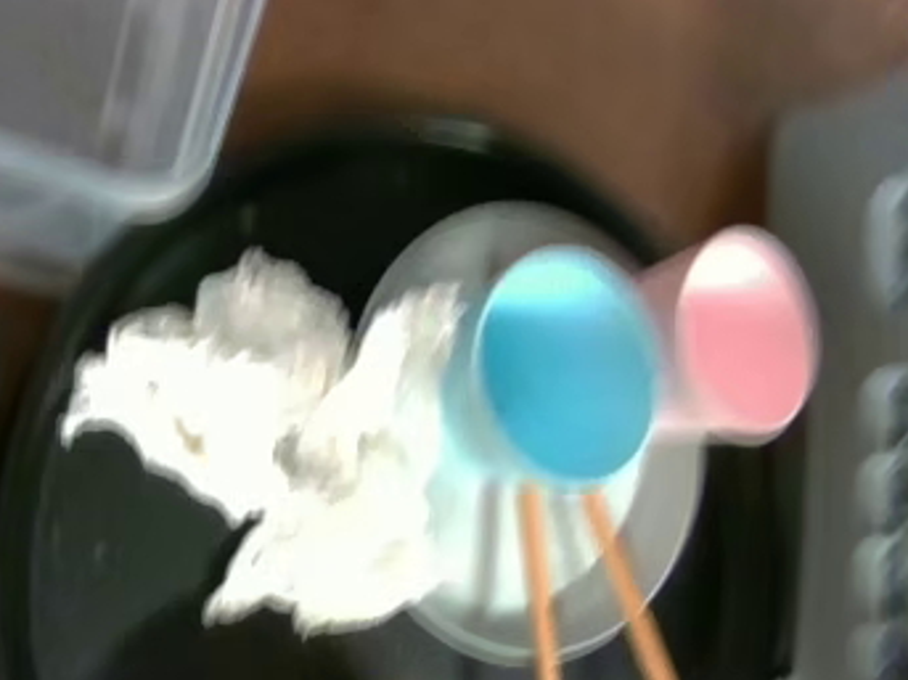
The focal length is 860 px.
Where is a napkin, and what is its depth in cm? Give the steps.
Location: (260, 451)
Opposite edges: (61, 425), (439, 455)
Span in pixels = sqrt((439 - 61)^2 + (455 - 425)^2) = 379 px
Actual span ≈ 12.7 cm
Depth = focal length * actual span / span in pixels = 860 * 12.7 / 379 = 28.8 cm
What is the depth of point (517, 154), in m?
0.369
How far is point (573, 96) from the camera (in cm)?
41.2
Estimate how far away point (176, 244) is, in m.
0.302
